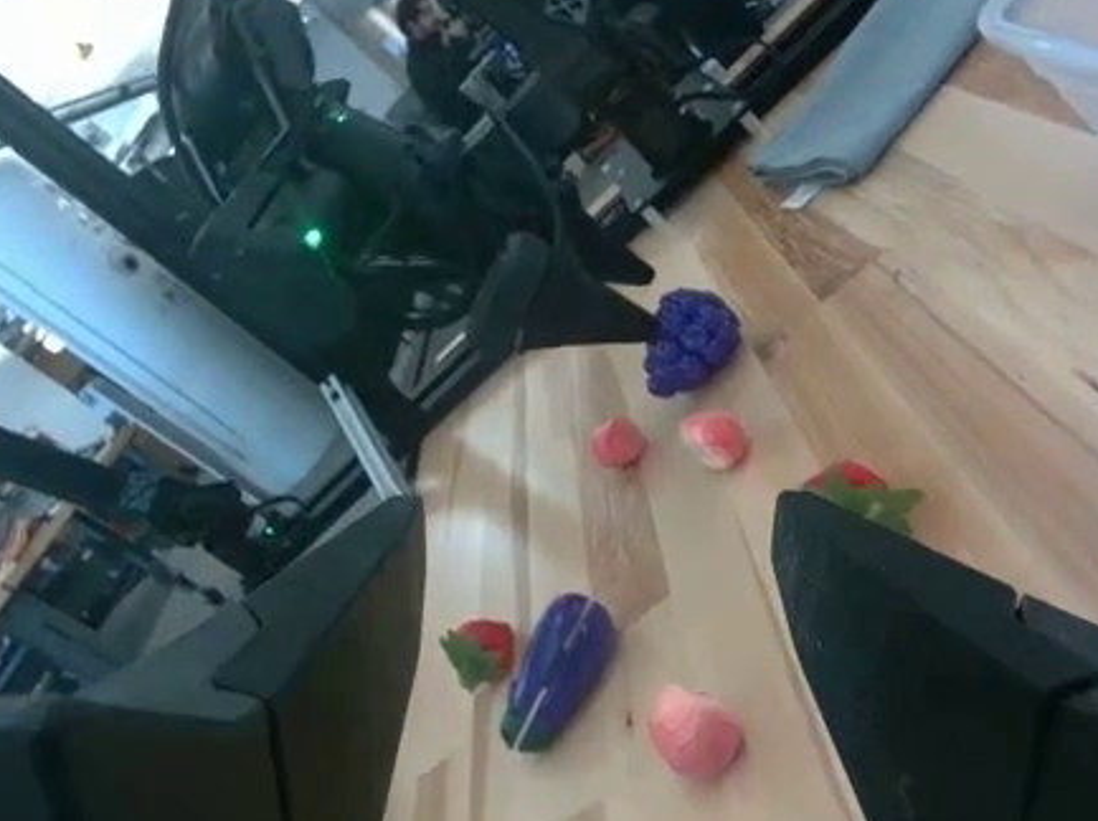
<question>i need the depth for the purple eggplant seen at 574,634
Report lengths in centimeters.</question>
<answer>Looks like 37.2 centimeters.</answer>
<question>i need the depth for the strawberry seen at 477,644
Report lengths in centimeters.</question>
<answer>Looks like 43.0 centimeters.</answer>
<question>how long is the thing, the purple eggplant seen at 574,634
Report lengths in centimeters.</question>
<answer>It's 7.2 centimeters long.</answer>
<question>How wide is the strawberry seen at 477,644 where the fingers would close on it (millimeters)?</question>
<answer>36 millimeters or so.</answer>
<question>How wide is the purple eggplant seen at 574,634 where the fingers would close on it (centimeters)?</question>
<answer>Something like 3.4 centimeters.</answer>
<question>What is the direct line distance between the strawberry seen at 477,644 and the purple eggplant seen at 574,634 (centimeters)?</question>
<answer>approx 7.8 centimeters</answer>
